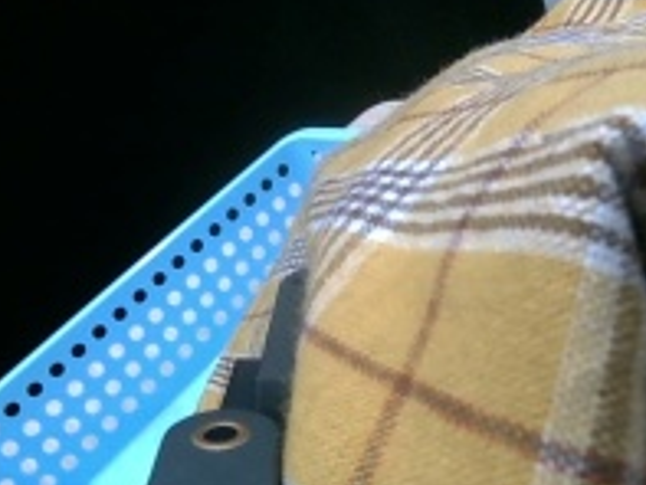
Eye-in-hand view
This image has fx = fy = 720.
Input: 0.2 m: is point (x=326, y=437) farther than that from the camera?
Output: No
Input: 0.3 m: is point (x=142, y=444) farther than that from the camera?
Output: Yes
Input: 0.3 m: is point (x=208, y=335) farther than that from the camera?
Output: Yes
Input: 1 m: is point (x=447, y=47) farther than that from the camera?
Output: Yes
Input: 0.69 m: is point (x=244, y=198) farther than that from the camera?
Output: No
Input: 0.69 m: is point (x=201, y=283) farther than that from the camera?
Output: No
